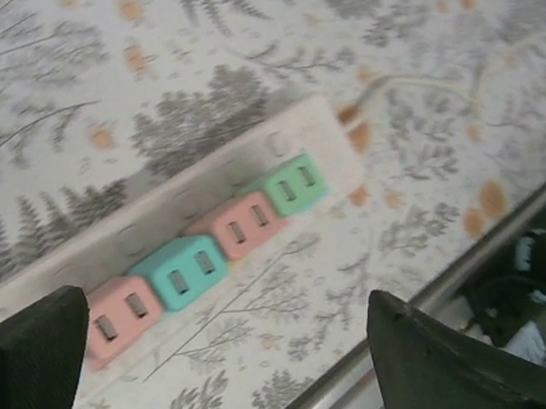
Query: Work out how far the gripper fingertips are from the teal cube plug located at [188, 265]. No need to be exact. Answer in a sentence.
Result: The separation between the fingertips and the teal cube plug located at [188, 265] measures 12 centimeters.
Query: Which direction and how far sideways to align the fingertips with the pink cube plug located at [243, 223]? No need to be exact. Answer in a sentence.
Result: The arm's lateral step to align the jaws with the pink cube plug located at [243, 223] is 1 centimeter to the right.
